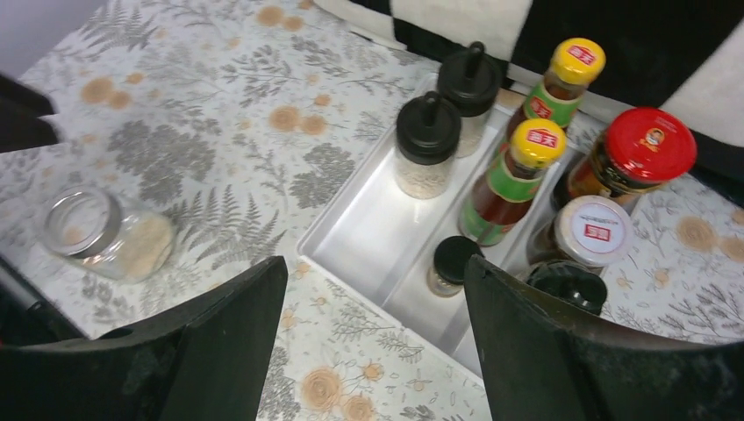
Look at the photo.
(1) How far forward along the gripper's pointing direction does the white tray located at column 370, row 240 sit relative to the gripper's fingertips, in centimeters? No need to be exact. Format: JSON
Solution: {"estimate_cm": 17}
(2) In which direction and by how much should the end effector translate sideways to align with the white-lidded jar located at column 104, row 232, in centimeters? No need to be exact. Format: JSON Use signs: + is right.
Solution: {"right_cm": -24}
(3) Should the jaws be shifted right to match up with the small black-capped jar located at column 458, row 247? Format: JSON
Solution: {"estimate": true}
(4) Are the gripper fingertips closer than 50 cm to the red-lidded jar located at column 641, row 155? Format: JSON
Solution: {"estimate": true}
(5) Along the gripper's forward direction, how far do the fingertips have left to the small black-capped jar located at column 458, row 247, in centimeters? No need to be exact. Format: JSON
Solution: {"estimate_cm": 9}
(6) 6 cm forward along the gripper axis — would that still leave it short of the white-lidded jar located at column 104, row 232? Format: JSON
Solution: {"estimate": true}
